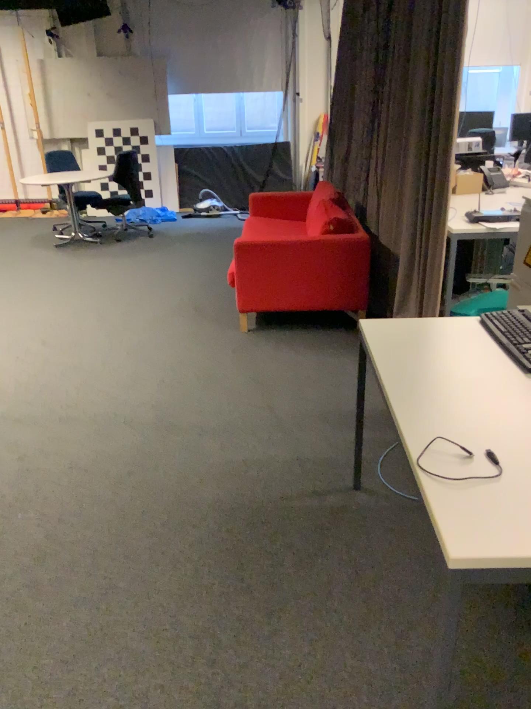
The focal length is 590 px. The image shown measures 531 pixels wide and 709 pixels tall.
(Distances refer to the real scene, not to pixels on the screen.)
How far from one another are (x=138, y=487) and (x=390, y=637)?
117 centimetres

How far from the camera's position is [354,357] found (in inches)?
139

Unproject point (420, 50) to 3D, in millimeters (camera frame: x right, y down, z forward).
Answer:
(894, -1698, 3354)

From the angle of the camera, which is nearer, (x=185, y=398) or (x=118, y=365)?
(x=185, y=398)

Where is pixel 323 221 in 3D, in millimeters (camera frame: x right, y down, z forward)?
(429, -905, 4242)

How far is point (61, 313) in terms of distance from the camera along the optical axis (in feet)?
14.6

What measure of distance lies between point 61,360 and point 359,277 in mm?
1989

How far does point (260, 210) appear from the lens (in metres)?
4.77

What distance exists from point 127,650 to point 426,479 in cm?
107

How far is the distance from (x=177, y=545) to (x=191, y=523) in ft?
0.41

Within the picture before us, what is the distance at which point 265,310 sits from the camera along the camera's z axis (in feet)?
13.1

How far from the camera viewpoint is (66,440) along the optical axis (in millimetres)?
2770

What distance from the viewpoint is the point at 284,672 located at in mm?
1632

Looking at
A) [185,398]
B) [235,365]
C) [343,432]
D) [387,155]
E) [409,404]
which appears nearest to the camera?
[409,404]

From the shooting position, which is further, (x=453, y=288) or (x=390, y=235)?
(x=453, y=288)

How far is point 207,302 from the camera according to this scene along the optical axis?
15.3 feet

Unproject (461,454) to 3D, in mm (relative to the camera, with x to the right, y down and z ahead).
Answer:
(441, 240, 1308)

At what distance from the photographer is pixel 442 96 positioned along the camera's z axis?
2826 millimetres

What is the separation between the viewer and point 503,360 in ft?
5.79

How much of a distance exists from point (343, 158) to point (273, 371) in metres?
1.72

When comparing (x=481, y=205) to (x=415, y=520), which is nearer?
(x=415, y=520)

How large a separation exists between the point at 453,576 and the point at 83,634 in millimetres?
1215

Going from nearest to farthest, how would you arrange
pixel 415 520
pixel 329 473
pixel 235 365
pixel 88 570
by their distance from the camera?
1. pixel 88 570
2. pixel 415 520
3. pixel 329 473
4. pixel 235 365
